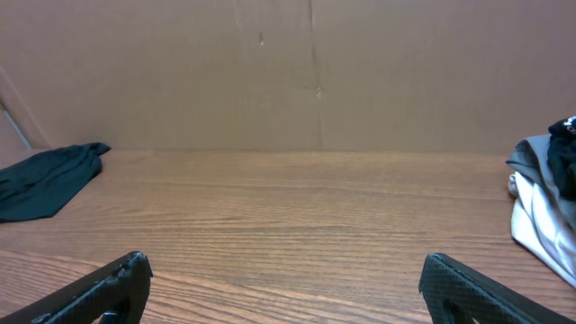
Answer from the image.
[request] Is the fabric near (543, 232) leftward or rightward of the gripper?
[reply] right
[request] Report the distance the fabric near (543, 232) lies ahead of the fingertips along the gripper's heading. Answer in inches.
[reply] 7.3 inches
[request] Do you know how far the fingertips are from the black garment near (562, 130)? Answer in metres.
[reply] 0.416 metres
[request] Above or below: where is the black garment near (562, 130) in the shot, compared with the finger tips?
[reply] above
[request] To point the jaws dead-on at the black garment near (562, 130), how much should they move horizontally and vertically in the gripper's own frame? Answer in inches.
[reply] right 12.8 inches; down 1.5 inches
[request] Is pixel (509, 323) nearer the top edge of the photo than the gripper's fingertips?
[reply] no
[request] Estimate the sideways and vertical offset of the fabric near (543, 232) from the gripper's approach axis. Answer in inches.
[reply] right 11.1 inches; down 5.2 inches
